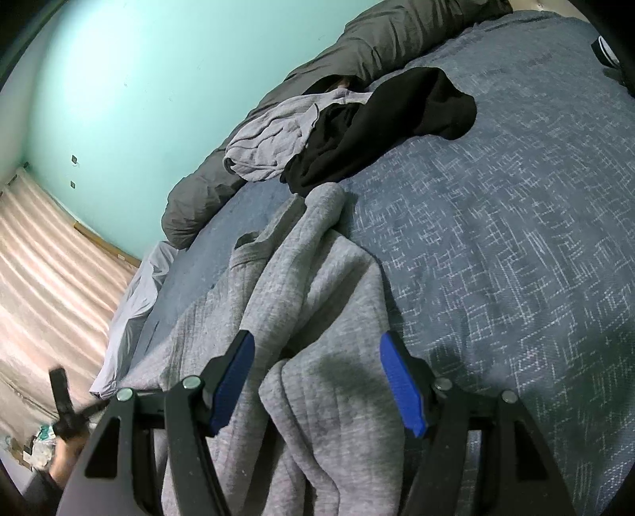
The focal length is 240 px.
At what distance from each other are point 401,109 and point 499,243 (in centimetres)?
22.0

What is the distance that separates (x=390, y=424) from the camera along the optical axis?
111 mm

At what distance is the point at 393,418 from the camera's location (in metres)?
0.11

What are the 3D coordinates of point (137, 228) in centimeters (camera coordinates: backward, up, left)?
(-143.5, 33.2, 135.8)

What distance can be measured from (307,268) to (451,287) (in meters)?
0.12

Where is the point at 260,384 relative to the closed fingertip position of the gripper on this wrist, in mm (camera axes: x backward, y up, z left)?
(-21, -40, 40)

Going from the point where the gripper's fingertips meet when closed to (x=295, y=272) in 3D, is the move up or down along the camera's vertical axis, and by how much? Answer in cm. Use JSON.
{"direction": "up", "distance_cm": 3.6}

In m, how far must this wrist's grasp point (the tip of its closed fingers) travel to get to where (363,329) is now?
0.04

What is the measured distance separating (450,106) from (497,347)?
273 mm

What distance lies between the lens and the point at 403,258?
191 millimetres

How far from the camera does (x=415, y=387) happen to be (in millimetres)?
74

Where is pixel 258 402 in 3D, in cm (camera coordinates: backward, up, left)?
(-14.5, -8.8, 4.0)

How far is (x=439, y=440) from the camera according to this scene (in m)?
0.05

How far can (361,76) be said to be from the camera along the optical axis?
1.713ft

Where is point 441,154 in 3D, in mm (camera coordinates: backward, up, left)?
(-218, 128, -135)

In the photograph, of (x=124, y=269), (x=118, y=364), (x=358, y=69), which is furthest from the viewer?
(x=124, y=269)

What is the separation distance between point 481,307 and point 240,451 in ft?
0.60

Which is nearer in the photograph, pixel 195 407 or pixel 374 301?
pixel 195 407

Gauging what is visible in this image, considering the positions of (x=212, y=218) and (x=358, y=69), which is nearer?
(x=358, y=69)

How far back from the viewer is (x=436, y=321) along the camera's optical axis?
0.474 ft

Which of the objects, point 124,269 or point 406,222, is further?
point 124,269

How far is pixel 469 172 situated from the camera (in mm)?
180

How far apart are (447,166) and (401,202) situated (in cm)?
6.4

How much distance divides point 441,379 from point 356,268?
134 millimetres

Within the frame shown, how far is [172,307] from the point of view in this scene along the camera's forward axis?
71.8 cm

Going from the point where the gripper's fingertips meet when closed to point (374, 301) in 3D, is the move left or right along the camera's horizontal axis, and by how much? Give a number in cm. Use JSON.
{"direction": "right", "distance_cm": 3.8}

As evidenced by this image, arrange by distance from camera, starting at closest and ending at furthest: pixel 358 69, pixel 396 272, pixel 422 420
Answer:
pixel 422 420
pixel 396 272
pixel 358 69
